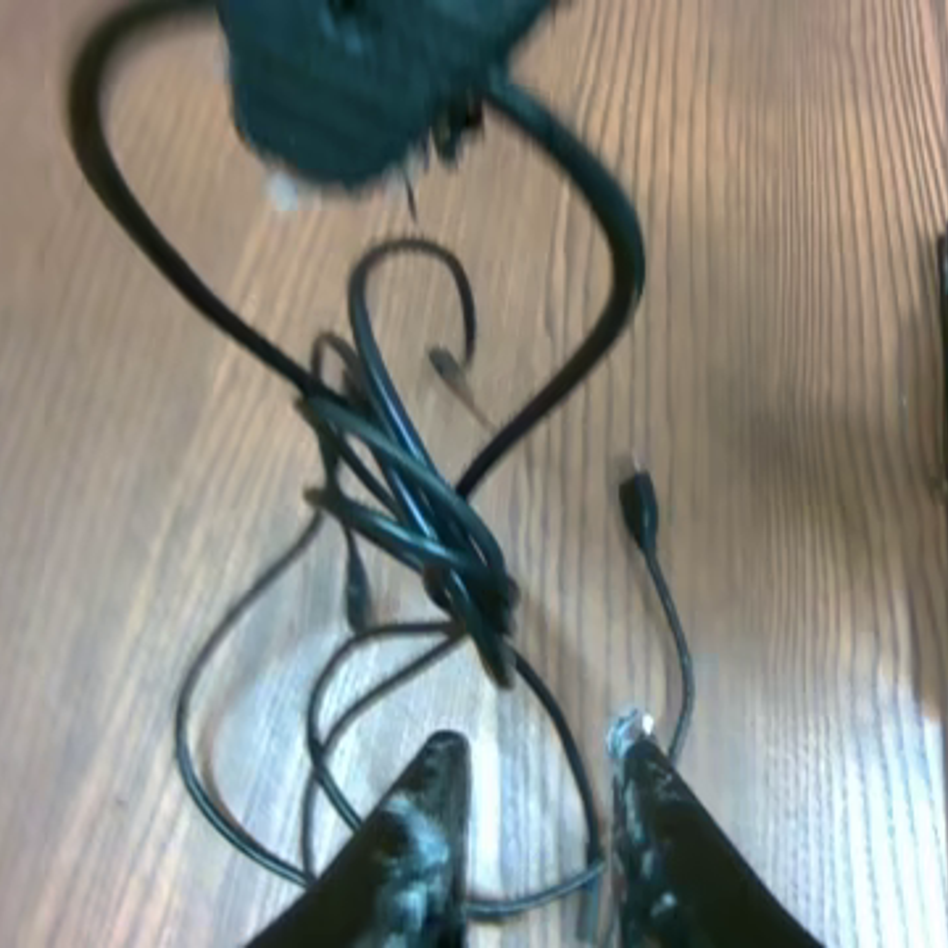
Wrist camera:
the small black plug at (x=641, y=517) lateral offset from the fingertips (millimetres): 40 right
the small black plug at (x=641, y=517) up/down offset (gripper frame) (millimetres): 116 down
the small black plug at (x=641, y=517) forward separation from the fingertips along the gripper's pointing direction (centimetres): 27
